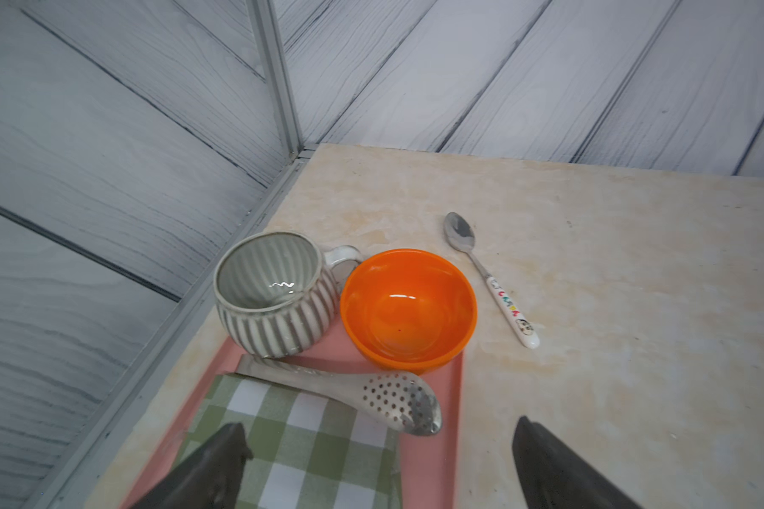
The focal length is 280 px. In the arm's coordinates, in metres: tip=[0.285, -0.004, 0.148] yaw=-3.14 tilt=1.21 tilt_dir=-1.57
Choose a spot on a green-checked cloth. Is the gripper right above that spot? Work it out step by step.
Green-checked cloth: pixel (300, 450)
Spot straight below the gripper: (373, 489)
Offset right in the image ≈ -0.050 m
Offset up in the image ≈ 0.020 m
Image right, in the arm's axes = (cos(yaw), sin(yaw)) = (cos(-3.14), sin(-3.14)) = (-1.000, -0.002)
Image up, in the arm's axes = (-sin(yaw), cos(yaw)) = (0.002, -1.000)
Move = offset right × image right + offset up × image up = -0.050 × (-1.000, -0.002) + 0.020 × (0.002, -1.000) = (0.050, -0.020) m
Target = tip + move = (0.285, -0.004) + (0.050, -0.020) = (0.335, -0.024) m
Length of the move = √(0.050² + (-0.020)²) = 0.054 m
Lined up (within 0.02 m)? 0.054 ≥ 0.02, so no
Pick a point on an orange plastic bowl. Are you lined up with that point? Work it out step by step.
Orange plastic bowl: pixel (408, 308)
Spot straight below the gripper: (373, 489)
Offset right in the image ≈ 0.035 m
Offset up in the image ≈ 0.132 m
Image right, in the arm's axes = (cos(yaw), sin(yaw)) = (cos(-3.14), sin(-3.14)) = (-1.000, -0.002)
Image up, in the arm's axes = (-sin(yaw), cos(yaw)) = (0.002, -1.000)
Move = offset right × image right + offset up × image up = 0.035 × (-1.000, -0.002) + 0.132 × (0.002, -1.000) = (-0.035, -0.132) m
Target = tip + move = (0.285, -0.004) + (-0.035, -0.132) = (0.250, -0.136) m
Length of the move = √((-0.035)² + (-0.132)²) = 0.137 m
Lined up (within 0.02 m)? 0.137 ≥ 0.02, so no
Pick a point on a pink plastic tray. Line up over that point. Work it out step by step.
Pink plastic tray: pixel (434, 459)
Spot straight below the gripper: (373, 489)
Offset right in the image ≈ 0.046 m
Offset up in the image ≈ 0.020 m
Image right, in the arm's axes = (cos(yaw), sin(yaw)) = (cos(-3.14), sin(-3.14)) = (-1.000, -0.002)
Image up, in the arm's axes = (-sin(yaw), cos(yaw)) = (0.002, -1.000)
Move = offset right × image right + offset up × image up = 0.046 × (-1.000, -0.002) + 0.020 × (0.002, -1.000) = (-0.046, -0.020) m
Target = tip + move = (0.285, -0.004) + (-0.046, -0.020) = (0.239, -0.024) m
Length of the move = √((-0.046)² + (-0.020)²) = 0.050 m
Lined up before the move (within 0.02 m)? 0.050 ≥ 0.02, so no
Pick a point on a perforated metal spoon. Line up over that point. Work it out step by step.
Perforated metal spoon: pixel (396, 401)
Spot straight below the gripper: (373, 489)
Offset right in the image ≈ 0.015 m
Offset up in the image ≈ 0.040 m
Image right, in the arm's axes = (cos(yaw), sin(yaw)) = (cos(-3.14), sin(-3.14)) = (-1.000, -0.002)
Image up, in the arm's axes = (-sin(yaw), cos(yaw)) = (0.002, -1.000)
Move = offset right × image right + offset up × image up = 0.015 × (-1.000, -0.002) + 0.040 × (0.002, -1.000) = (-0.015, -0.040) m
Target = tip + move = (0.285, -0.004) + (-0.015, -0.040) = (0.270, -0.044) m
Length of the move = √((-0.015)² + (-0.040)²) = 0.043 m
Lined up before the move (within 0.02 m)? 0.043 ≥ 0.02, so no
